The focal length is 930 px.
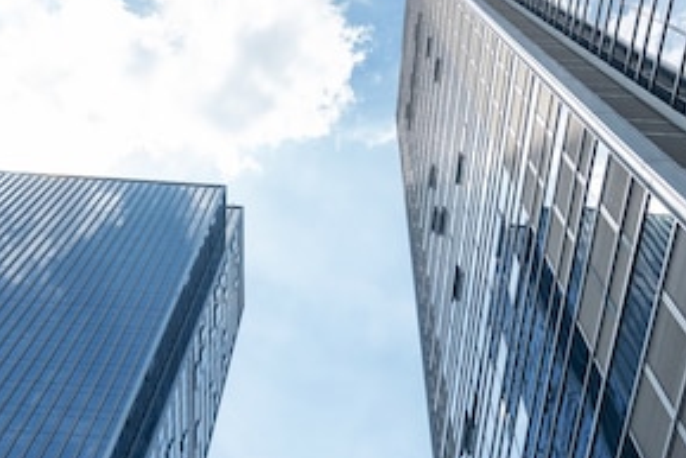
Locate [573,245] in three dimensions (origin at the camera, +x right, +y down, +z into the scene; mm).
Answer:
(6850, 536, 27858)

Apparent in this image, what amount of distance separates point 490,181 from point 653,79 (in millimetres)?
15005

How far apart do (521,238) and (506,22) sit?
40.0 ft

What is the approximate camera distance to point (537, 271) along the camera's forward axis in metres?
32.4

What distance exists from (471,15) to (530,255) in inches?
798

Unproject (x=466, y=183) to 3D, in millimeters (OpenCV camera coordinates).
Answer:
(6800, -2408, 51776)

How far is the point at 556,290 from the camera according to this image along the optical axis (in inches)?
1163

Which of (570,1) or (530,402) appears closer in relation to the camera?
(530,402)

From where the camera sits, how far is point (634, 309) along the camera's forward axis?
2170cm

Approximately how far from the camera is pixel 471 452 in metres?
44.3

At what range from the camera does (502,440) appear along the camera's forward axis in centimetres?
3722

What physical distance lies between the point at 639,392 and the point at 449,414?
33.0m

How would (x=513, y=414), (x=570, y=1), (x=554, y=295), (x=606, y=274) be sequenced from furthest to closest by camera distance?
1. (x=570, y=1)
2. (x=513, y=414)
3. (x=554, y=295)
4. (x=606, y=274)

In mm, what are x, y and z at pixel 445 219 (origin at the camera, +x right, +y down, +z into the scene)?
(6560, -525, 60176)

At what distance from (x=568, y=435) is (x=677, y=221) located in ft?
33.5

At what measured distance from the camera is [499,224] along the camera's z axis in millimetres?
40794

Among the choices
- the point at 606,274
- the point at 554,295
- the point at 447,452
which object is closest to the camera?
the point at 606,274

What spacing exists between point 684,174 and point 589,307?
21.5 ft

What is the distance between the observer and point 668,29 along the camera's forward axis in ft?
94.2

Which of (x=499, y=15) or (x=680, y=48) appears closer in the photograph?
(x=680, y=48)

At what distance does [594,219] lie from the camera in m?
25.6

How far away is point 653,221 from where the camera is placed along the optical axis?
67.9ft
